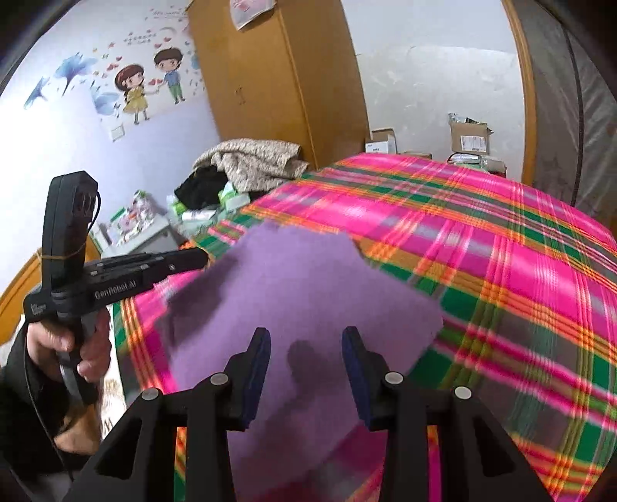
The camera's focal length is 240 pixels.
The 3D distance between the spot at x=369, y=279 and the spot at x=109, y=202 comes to 154 cm.
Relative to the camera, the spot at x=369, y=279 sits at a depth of 19 cm.
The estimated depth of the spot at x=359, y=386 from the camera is 8 cm.
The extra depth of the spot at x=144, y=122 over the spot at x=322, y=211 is 60 cm.
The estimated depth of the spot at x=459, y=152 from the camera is 86 cm.
